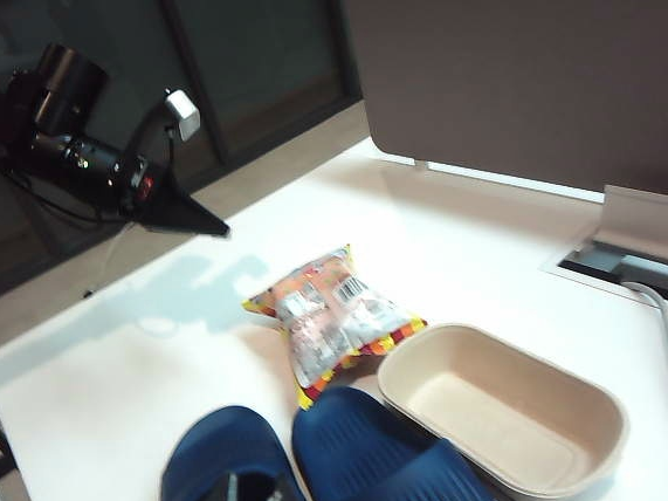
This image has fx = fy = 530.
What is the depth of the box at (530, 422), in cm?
41.0
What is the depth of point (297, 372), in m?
0.496
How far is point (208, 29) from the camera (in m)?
2.743
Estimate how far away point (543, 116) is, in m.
0.656
